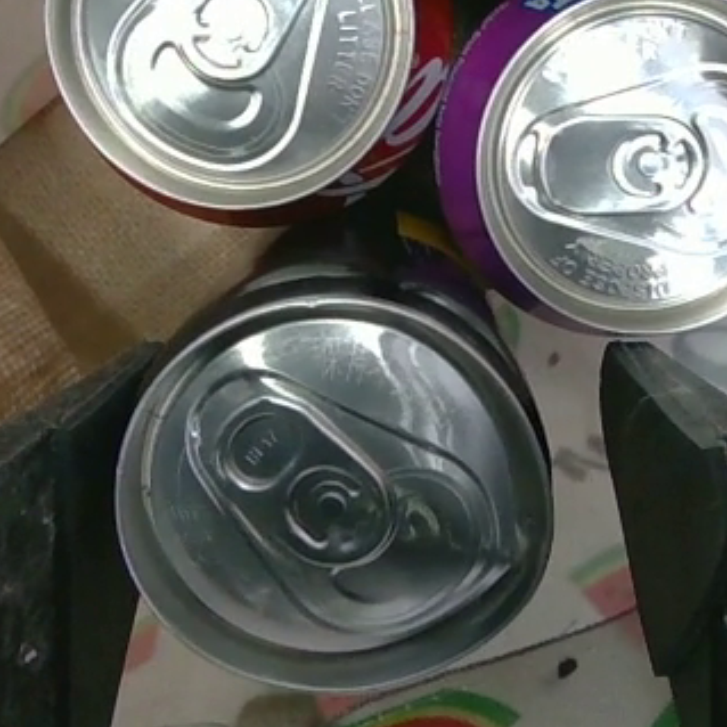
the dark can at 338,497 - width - 0.054 m
